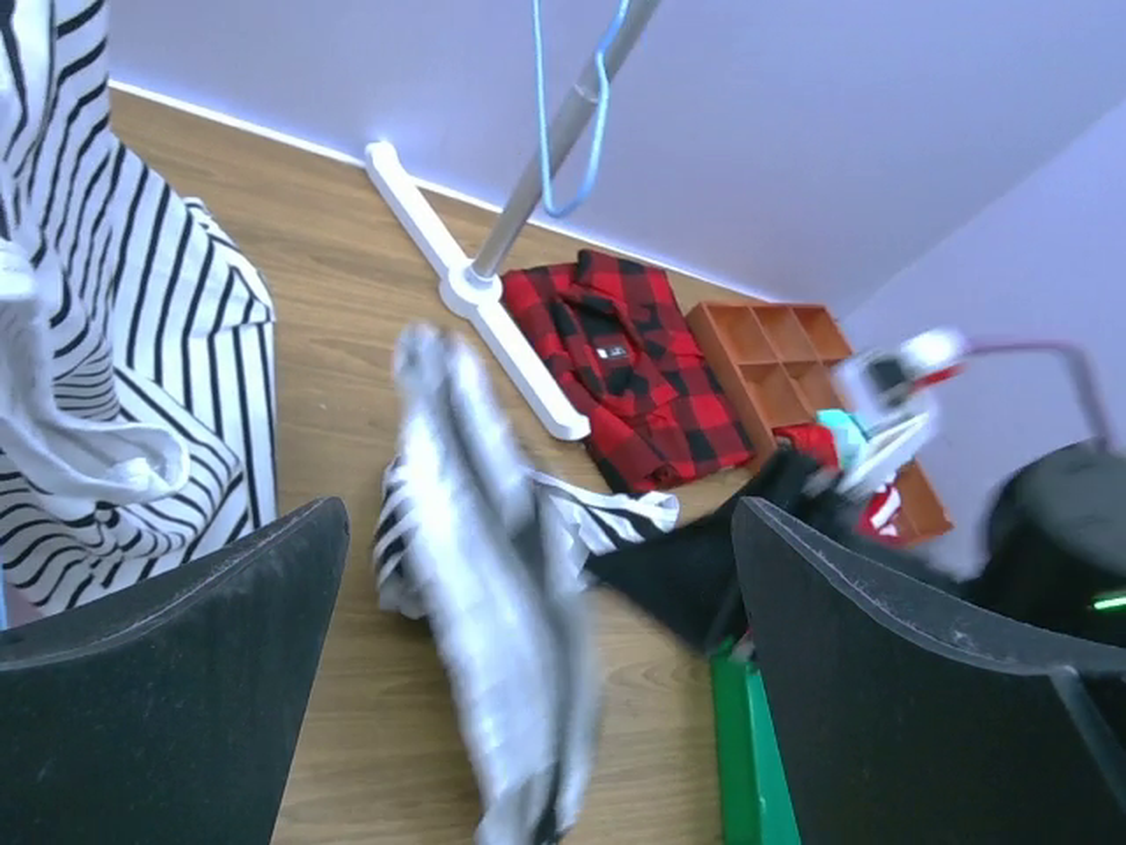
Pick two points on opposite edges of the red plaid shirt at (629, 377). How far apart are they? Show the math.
True span ~ 27.3 cm
Opposite edges: (572, 265), (683, 483)
Span in the image = sqrt((683 - 572)**2 + (483 - 265)**2) = 245 px
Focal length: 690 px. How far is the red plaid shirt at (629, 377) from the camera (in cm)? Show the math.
Depth = focal length * true span / span in the image = 690 * 27.3 / 245 = 76.9 cm
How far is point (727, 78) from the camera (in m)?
0.70
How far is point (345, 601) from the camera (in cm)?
49.7
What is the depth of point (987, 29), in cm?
68.8
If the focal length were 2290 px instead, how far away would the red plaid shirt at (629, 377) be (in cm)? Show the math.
Depth = focal length * true span / span in the image = 2290 * 27.3 / 245 = 255.2 cm
